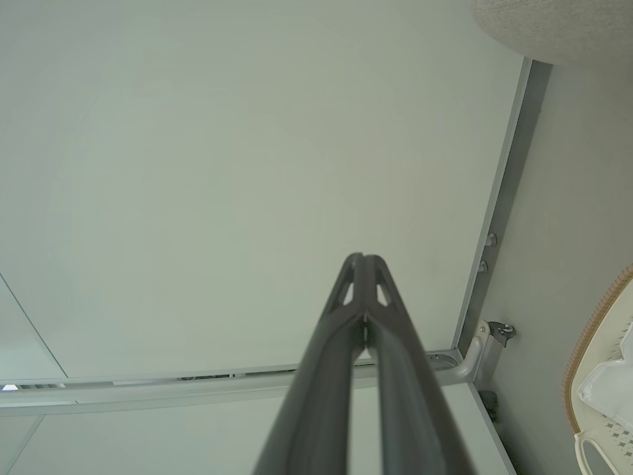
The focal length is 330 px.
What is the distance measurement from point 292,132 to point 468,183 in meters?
0.425

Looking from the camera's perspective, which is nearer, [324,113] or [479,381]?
[324,113]

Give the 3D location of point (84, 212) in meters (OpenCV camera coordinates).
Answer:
(-0.492, -0.053, 0.747)

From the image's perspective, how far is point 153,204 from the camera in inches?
29.35

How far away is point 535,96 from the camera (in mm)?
694

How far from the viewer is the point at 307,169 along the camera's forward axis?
0.729 meters

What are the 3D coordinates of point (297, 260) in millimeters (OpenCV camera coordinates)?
(-47, 57, 839)

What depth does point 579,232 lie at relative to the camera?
587 mm

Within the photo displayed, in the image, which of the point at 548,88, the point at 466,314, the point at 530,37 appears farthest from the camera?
the point at 466,314

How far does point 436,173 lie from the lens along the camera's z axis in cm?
74.5

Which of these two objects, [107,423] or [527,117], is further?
[107,423]

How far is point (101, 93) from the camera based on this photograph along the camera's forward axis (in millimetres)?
639

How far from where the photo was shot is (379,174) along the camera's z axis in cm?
74.1

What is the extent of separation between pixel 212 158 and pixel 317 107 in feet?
0.779

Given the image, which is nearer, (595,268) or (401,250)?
(595,268)

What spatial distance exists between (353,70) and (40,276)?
850 millimetres

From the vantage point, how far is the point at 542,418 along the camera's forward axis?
2.268 ft

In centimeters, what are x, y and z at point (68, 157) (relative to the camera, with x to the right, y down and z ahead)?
(-48.2, -15.5, 69.0)

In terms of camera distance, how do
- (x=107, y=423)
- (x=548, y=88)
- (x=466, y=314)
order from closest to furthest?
(x=548, y=88) → (x=107, y=423) → (x=466, y=314)

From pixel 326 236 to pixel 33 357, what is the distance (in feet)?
2.919

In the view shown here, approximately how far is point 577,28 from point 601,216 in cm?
46.2

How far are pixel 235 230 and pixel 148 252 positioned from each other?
0.209 metres

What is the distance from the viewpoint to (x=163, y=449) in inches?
31.73
